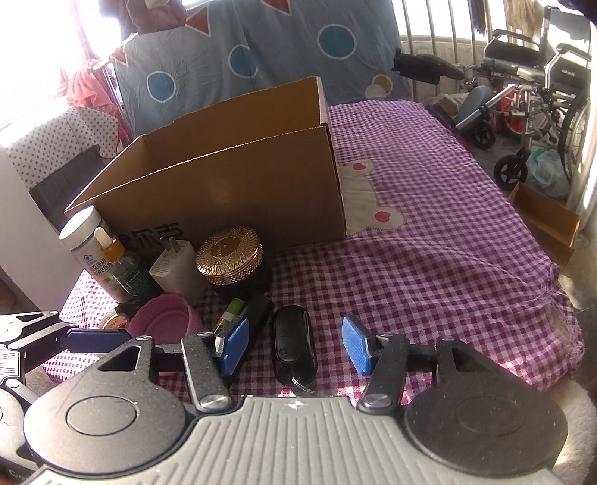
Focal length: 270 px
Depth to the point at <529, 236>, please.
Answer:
Looks like 18.9 centimetres.
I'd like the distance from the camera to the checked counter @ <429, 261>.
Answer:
Somewhere near 20.1 centimetres.
